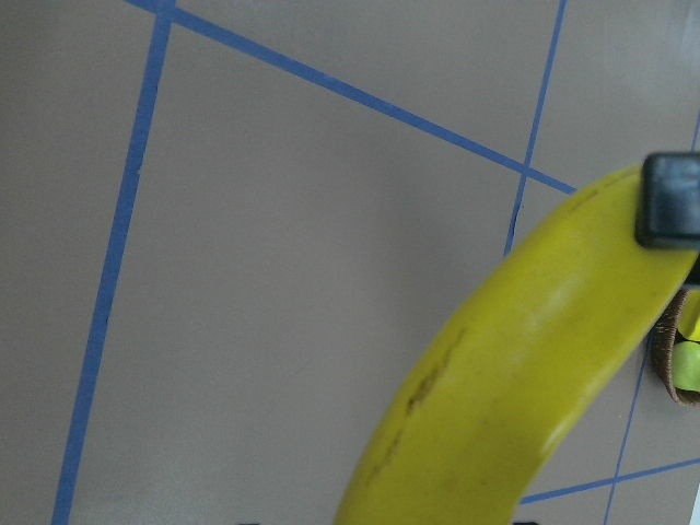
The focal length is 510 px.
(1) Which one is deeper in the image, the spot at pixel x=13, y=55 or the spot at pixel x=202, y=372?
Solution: the spot at pixel x=202, y=372
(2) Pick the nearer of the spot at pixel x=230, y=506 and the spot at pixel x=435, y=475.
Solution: the spot at pixel x=435, y=475
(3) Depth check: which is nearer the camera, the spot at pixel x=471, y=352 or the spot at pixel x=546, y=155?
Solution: the spot at pixel x=471, y=352
